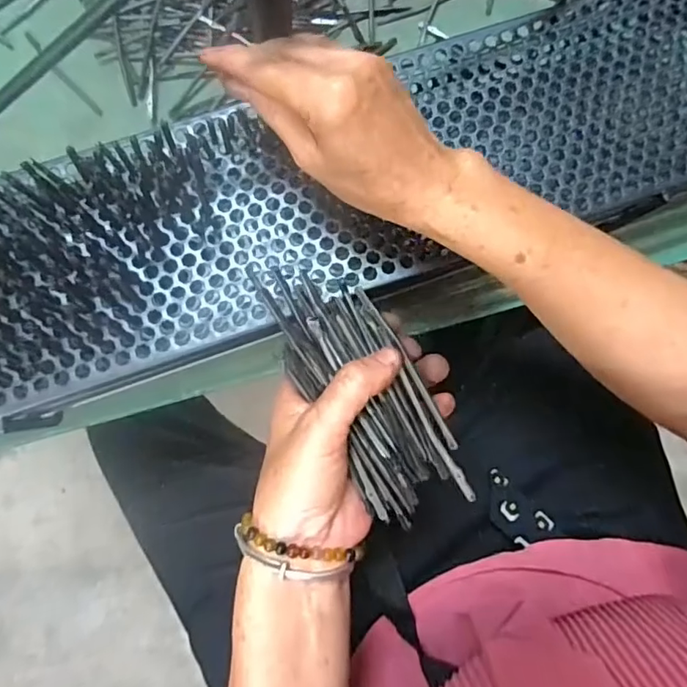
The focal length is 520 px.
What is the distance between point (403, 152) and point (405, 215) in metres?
0.03

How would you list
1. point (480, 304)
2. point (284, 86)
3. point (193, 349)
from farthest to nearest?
point (480, 304) → point (193, 349) → point (284, 86)

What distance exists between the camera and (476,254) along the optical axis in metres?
0.27

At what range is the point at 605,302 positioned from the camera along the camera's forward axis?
0.27 meters

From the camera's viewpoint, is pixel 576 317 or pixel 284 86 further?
pixel 576 317

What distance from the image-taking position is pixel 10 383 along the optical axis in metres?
0.30

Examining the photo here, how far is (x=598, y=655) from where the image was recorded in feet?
0.87

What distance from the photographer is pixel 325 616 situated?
28.1 centimetres

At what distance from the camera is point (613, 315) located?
0.885 ft

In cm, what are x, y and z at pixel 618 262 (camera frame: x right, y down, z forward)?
(14.0, -4.4, 26.8)

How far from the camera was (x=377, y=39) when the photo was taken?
1.334ft

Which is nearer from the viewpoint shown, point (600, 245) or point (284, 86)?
point (284, 86)

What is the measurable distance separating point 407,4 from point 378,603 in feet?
1.55

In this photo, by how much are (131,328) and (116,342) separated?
1.1 cm

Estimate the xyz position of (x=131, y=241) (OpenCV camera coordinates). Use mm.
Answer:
(-128, -64, 304)

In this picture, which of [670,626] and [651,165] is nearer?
[670,626]

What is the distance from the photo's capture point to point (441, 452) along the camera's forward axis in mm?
283

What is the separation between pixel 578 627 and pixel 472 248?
19.3cm

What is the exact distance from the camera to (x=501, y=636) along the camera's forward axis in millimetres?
294

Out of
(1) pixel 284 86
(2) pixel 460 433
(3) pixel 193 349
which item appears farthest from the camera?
(2) pixel 460 433

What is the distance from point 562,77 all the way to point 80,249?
324 mm

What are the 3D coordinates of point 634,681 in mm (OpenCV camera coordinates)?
(121, 136, 247)

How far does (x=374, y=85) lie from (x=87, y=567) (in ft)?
3.28
